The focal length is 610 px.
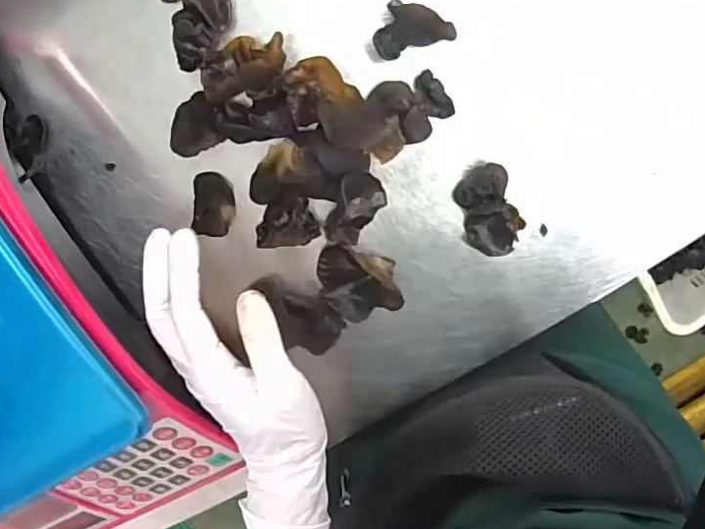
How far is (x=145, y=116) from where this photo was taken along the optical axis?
0.336 m

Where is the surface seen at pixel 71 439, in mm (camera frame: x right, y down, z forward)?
(-155, 93, 296)

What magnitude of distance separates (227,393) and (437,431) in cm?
13.1

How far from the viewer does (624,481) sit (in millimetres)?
324

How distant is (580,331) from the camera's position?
0.497 m

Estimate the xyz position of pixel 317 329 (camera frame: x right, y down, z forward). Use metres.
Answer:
(-0.022, 0.041, 0.384)

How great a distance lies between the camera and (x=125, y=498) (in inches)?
14.88

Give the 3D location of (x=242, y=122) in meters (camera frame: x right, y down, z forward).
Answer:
(-0.062, -0.080, 0.331)

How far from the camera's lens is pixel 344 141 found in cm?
32.2

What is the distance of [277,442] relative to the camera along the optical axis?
12.30 inches

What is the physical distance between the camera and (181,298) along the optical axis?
1.007ft

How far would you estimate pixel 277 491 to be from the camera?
324mm

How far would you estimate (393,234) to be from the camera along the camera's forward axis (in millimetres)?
366
